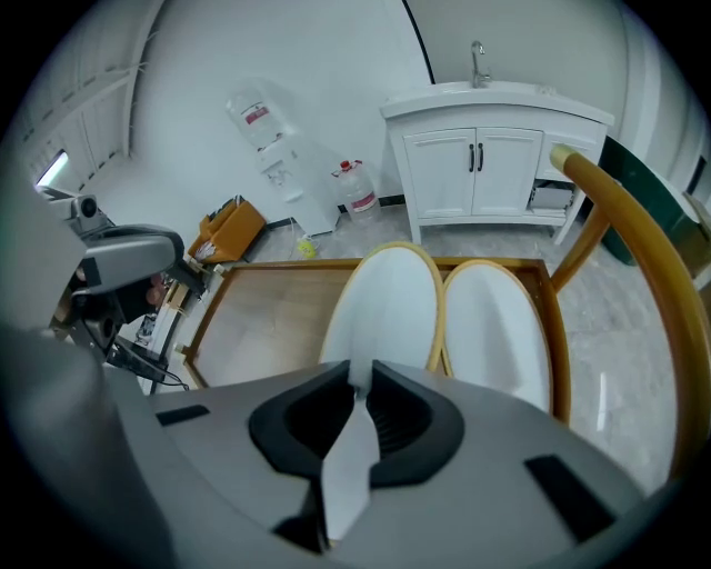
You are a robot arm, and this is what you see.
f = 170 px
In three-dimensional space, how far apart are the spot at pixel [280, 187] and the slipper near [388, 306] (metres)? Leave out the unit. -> 1.417
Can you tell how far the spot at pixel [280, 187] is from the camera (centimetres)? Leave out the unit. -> 113.6
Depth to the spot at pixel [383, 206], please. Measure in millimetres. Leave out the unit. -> 1400
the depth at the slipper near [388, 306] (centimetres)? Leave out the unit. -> 13.5
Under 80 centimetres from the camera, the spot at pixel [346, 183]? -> Nope
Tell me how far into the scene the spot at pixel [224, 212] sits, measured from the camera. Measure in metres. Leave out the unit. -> 1.554
